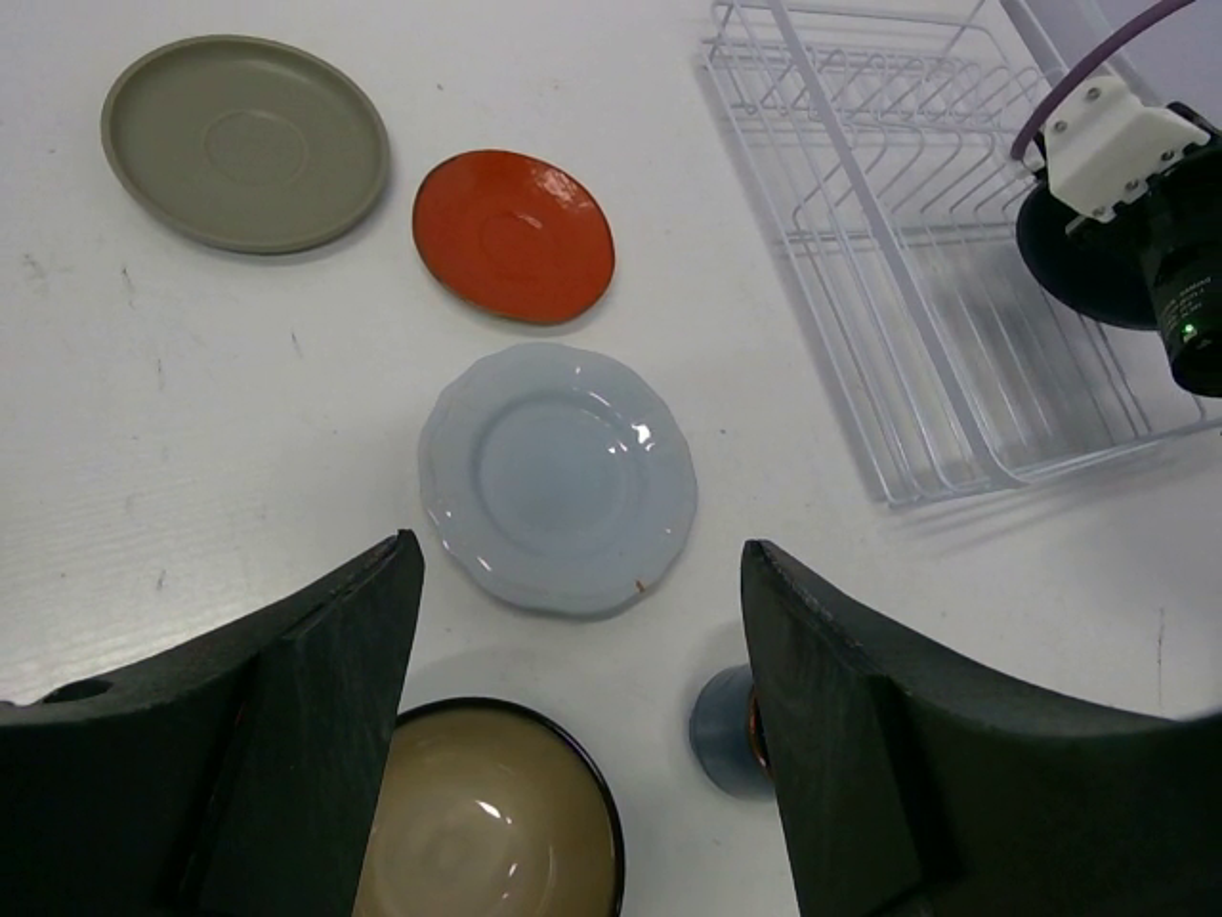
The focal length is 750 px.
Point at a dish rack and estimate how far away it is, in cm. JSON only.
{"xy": [875, 113], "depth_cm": 61.1}
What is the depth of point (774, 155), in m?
0.555
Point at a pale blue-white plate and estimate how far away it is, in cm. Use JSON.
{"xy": [558, 478], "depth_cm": 40.3}
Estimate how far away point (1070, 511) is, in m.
0.526
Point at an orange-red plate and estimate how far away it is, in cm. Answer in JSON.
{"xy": [506, 228], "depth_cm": 44.6}
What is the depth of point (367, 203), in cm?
41.8
